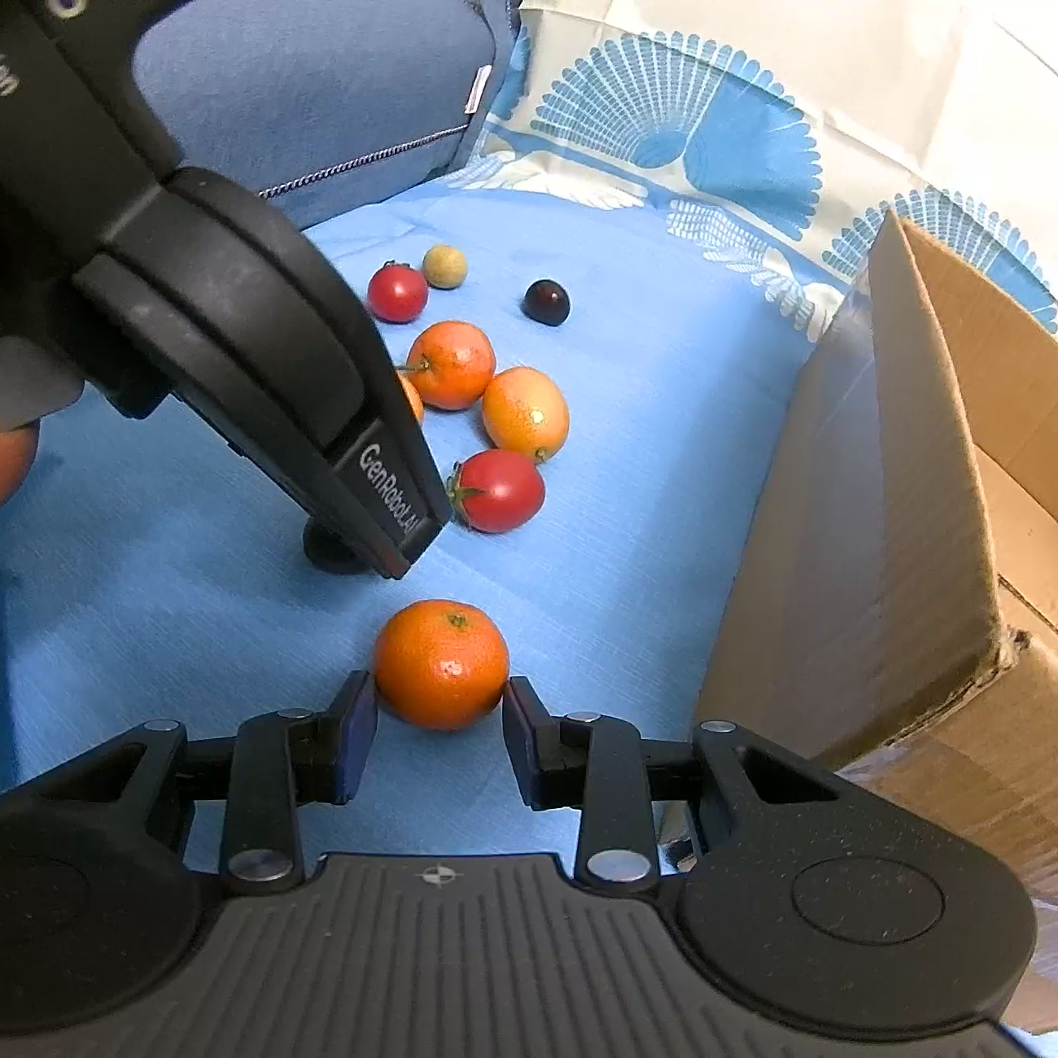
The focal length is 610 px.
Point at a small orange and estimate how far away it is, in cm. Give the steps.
Position in the image: (439, 655)
Opposite edges: (373, 653), (507, 676)
Apparent span = √((507 - 373)² + (676 - 653)²) = 136 px
Actual span ≈ 3.1 cm
Distance from the camera = focal length × actual span / apparent span = 610 × 3.1 / 136 = 13.9 cm
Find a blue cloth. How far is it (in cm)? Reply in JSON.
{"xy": [146, 578], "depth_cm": 19.0}
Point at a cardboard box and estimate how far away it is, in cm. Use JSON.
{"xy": [910, 633], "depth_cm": 8.8}
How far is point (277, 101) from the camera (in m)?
0.277
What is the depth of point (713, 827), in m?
0.071
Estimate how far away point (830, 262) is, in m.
0.424
